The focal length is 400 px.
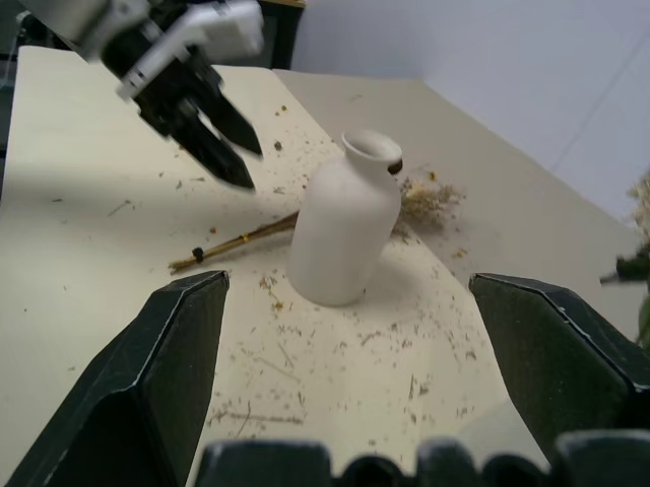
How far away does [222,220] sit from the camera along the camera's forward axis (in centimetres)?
39.9

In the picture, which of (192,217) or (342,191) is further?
(192,217)

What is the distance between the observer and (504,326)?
8.9 cm

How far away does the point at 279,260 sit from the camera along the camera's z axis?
378 millimetres

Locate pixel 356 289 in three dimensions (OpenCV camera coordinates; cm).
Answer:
(3.0, 4.0, 34.0)

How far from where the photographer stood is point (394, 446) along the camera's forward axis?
0.27 meters

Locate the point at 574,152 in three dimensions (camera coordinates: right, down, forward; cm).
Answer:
(43.2, -15.4, 68.1)

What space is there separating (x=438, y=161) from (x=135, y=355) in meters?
0.64

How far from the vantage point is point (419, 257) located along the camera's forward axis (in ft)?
1.44

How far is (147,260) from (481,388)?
296mm

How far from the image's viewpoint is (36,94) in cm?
48.6

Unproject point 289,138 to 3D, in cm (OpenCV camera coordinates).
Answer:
(-4.5, -14.9, 57.5)

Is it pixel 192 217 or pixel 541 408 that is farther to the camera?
pixel 192 217

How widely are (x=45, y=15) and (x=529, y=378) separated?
324 mm

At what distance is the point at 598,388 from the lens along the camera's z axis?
0.06 meters

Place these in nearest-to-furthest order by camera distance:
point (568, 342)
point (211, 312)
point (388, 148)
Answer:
point (568, 342), point (211, 312), point (388, 148)

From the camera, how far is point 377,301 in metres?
0.37

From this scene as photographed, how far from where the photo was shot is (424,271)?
0.42 metres

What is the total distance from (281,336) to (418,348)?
0.12 m

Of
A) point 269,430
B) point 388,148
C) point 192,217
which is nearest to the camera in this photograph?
point 269,430

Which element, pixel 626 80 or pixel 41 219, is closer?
pixel 41 219

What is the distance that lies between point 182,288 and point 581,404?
74 millimetres

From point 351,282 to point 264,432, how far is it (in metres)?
0.13
